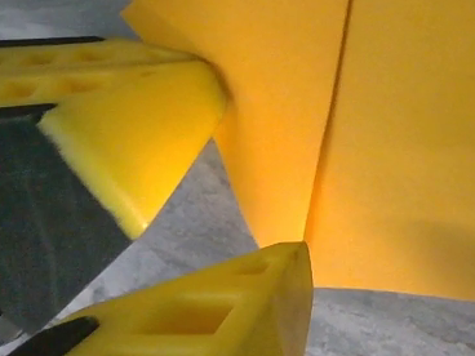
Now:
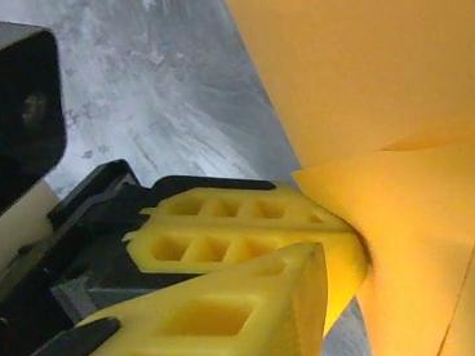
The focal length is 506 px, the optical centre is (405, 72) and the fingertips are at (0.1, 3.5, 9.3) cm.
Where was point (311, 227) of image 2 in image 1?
[148, 61]
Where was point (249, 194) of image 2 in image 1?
[69, 46]
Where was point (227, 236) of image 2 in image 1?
[38, 77]
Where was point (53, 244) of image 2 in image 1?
out of view
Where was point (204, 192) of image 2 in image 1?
[8, 50]
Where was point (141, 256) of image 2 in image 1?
out of view
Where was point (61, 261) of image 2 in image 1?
out of view
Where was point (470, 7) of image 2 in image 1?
out of view
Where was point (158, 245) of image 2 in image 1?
out of view
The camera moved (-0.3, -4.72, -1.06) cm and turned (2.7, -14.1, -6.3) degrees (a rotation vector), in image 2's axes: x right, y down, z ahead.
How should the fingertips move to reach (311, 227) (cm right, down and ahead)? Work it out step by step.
In image 1: (148, 61)
Lens distortion: small
With the camera's turn undone = (148, 61) rotated by (-2.7, 14.1, 6.3) degrees = (291, 66)
Parallax in y = 66 - 227 = -161 px
Pixels from centre = 66 - 72 = -6 px
Depth = (focal length * move down - pixels from centre * move ahead) / parallax = (506 * (-4.72) - (-6) * (-1.06)) / (-161) = (-2388.32 - 6.36) / (-161) = -2394.68 / (-161) = 14.9 cm
Right of the camera = (x - centre x) * depth / focal length = (311 - 405) * 14.9 / 506 = -2.8 cm
Down from the camera = (y - centre y) * depth / focal length = (227 - 72) * 14.9 / 506 = 4.6 cm
Offset = (right, down, depth) - fingertips = (-2.8, 4.6, 14.9) - (0.1, 3.5, 9.3) = (-2.9, 1.1, 5.6) cm
Would the fingertips close on that exact spot? no
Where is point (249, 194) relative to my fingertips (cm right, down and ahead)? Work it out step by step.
In image 1: (69, 46)
Lens distortion: small
With the camera's turn undone = (69, 46) rotated by (-2.7, 14.1, 6.3) degrees = (229, 46)
Parallax in y = 46 - 194 = -148 px
Pixels from centre = 46 - 72 = -26 px
Depth = (focal length * move down - pixels from centre * move ahead) / parallax = (506 * (-4.72) - (-26) * (-1.06)) / (-148) = (-2388.32 - 27.56) / (-148) = -2415.88 / (-148) = 16.3 cm
Right of the camera = (x - centre x) * depth / focal length = (249 - 405) * 16.3 / 506 = -5.0 cm
Down from the camera = (y - centre y) * depth / focal length = (194 - 72) * 16.3 / 506 = 3.9 cm
Offset = (right, down, depth) - fingertips = (-5.0, 3.9, 16.3) - (0.1, 3.5, 9.3) = (-5.1, 0.4, 7.0) cm
Would the fingertips close on that exact spot? no
